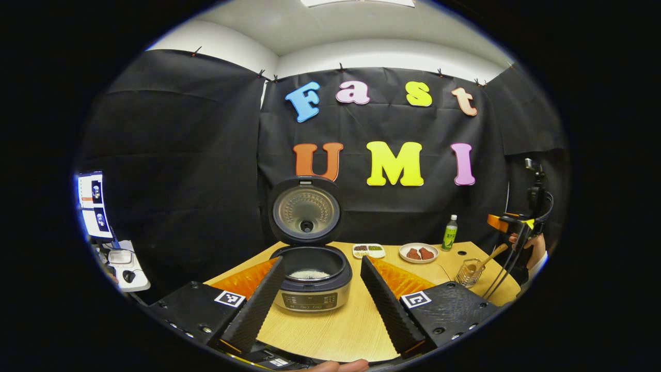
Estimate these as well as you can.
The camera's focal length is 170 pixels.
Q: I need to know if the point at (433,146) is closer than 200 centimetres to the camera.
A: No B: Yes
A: B
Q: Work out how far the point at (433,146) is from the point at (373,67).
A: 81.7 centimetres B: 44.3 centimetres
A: A
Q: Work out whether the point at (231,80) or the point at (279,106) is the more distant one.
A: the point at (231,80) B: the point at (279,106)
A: B
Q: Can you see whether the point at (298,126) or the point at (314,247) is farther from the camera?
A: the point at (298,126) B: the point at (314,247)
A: A
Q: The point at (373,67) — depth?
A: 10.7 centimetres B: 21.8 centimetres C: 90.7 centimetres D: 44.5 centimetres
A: C
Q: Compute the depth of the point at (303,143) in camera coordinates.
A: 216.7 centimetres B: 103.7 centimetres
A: B
